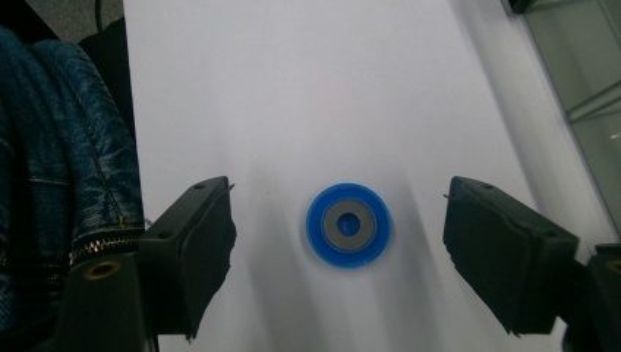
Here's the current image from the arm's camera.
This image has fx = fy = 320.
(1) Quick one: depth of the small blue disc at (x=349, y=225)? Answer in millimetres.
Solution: 113
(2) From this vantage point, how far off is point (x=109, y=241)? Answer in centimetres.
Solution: 16.0
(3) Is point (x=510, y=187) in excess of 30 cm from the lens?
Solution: No
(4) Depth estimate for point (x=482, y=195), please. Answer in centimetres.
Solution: 7.6
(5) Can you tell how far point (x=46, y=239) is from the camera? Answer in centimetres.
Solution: 15.6
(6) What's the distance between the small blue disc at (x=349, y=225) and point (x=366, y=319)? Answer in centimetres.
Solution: 3.3
